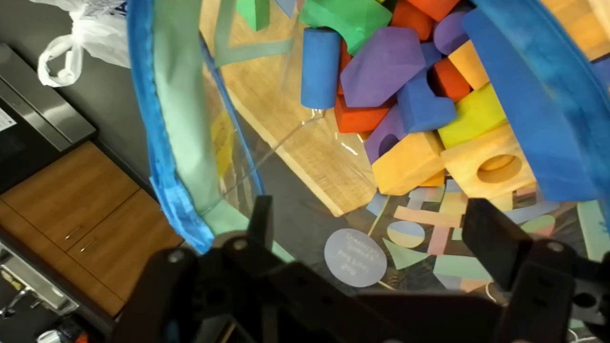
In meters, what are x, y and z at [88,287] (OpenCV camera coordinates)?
(-1.306, 0.695, 2.103)

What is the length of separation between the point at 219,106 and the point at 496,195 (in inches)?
13.74

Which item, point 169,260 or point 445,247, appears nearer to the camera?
point 169,260

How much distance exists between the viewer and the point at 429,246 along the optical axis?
340mm

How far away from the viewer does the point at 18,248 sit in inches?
76.54

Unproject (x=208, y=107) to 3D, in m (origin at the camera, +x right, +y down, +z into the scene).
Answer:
(-0.072, -0.048, 0.261)

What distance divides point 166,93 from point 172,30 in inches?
1.62

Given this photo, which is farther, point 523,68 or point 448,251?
point 448,251

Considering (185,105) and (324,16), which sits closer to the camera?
(185,105)

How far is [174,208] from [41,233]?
7.574ft

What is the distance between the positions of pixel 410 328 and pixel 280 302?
0.032m

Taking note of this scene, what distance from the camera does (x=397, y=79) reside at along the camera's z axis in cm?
30.5

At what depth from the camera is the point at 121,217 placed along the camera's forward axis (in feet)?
7.830

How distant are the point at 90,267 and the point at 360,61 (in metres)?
2.389

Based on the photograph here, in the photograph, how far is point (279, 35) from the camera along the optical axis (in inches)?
17.19

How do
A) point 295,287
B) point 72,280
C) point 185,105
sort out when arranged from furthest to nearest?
1. point 72,280
2. point 185,105
3. point 295,287

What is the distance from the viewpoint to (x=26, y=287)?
222.6 cm

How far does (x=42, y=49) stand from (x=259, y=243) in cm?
275.2

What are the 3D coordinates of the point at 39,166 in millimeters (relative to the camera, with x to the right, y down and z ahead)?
(-1583, -27, 2080)

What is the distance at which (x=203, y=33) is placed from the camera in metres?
0.234

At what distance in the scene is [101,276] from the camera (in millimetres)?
2169

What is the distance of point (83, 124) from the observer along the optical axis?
7.691ft

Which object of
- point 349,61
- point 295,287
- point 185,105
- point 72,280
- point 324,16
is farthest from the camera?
point 72,280
